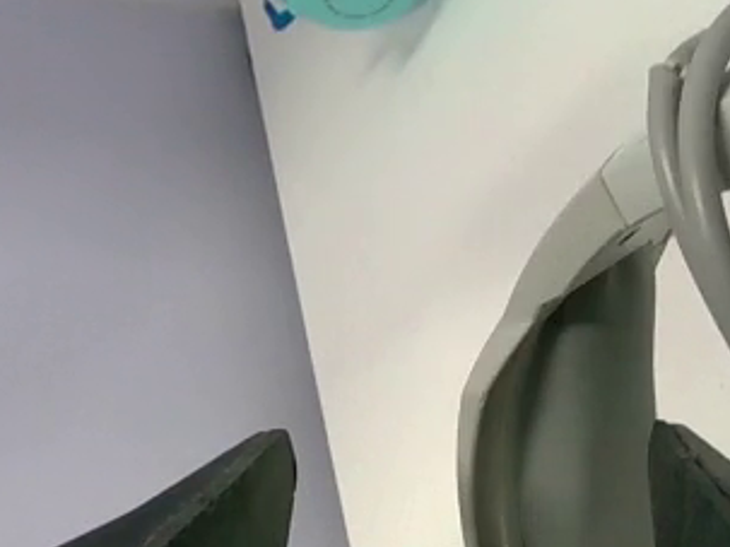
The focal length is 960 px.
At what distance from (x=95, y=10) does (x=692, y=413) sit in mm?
611

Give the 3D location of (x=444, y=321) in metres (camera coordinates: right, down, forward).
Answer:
(0.041, 0.025, 0.483)

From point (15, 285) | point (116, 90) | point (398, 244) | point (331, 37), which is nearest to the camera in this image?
point (398, 244)

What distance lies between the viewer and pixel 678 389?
0.327m

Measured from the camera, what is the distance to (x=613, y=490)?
0.550 feet

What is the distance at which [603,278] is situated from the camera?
154mm

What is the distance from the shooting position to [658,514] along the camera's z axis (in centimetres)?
13.9

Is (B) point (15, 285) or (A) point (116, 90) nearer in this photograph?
(B) point (15, 285)

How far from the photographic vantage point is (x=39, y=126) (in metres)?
0.730

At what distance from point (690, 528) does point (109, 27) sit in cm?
73.6

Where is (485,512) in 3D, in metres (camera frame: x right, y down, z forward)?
(0.021, 0.042, 0.166)

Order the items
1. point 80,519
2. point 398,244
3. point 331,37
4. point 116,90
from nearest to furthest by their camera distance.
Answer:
point 398,244
point 331,37
point 80,519
point 116,90

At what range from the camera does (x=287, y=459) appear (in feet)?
0.500

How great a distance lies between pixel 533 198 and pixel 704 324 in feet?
0.368

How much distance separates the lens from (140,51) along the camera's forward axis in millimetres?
780

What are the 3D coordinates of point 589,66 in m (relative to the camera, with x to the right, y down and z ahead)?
(0.087, -0.080, 0.366)

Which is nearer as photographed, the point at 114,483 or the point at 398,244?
the point at 398,244

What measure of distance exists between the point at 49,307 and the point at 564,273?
0.593m

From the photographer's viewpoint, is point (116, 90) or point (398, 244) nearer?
point (398, 244)

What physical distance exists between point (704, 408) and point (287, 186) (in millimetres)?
413

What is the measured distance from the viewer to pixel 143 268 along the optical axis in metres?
0.717

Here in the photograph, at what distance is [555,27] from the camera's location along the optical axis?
385 mm

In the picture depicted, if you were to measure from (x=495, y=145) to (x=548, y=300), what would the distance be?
0.294m
